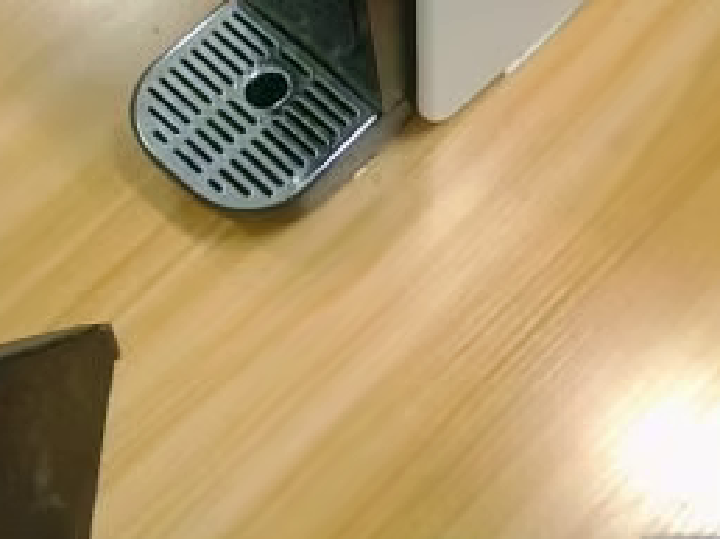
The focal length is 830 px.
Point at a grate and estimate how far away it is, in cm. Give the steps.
Pixel: (241, 113)
Edges: (171, 53), (321, 182)
Span in the image = sqrt((321 - 171)^2 + (182 - 53)^2) = 198 px
True span: about 8.3 cm
Distance = focal length * true span / span in the image = 830 * 8.3 / 198 = 34.8 cm
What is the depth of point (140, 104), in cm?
32.7
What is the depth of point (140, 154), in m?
0.349
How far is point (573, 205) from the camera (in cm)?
34.9
